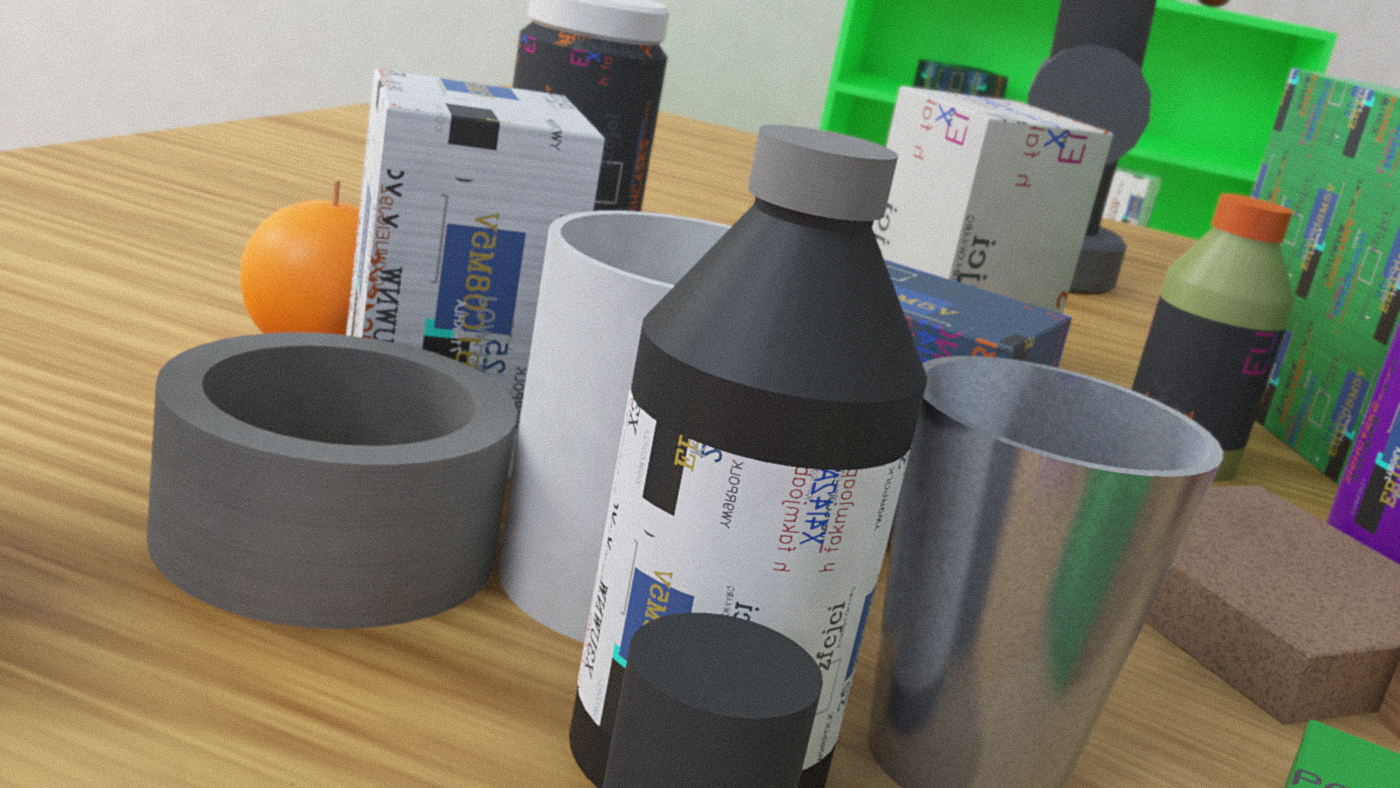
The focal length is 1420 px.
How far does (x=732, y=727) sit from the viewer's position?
261mm

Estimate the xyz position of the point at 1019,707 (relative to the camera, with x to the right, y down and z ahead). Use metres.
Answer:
(0.074, 0.073, 0.329)

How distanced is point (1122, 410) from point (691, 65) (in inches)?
107.90

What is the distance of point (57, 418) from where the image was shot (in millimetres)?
465

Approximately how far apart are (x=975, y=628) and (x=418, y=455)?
0.491 feet

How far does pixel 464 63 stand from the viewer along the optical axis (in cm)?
275.0

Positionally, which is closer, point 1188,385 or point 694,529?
point 694,529

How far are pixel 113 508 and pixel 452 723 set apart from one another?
0.14 meters

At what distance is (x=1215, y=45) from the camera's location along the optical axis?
2.41 m

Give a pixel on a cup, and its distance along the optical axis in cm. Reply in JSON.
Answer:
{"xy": [1023, 567], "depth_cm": 31.4}

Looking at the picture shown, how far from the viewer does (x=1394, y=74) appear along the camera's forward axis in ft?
13.93

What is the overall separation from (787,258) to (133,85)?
2.44 meters

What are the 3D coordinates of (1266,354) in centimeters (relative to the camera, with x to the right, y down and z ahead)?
(24.1, -1.7, 60.3)

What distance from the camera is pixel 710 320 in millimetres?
292

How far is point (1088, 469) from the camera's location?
0.989 ft

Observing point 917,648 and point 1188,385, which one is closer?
point 917,648

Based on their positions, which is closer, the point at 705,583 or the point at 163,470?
the point at 705,583

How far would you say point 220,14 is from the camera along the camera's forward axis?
2.49 meters
